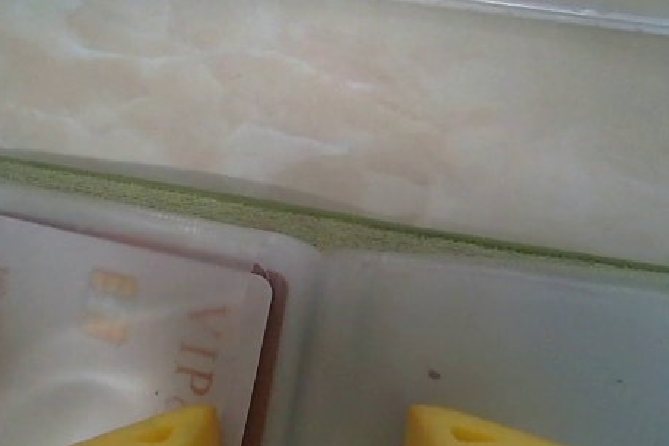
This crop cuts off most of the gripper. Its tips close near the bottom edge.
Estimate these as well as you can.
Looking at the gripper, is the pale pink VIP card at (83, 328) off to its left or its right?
I'm going with left.

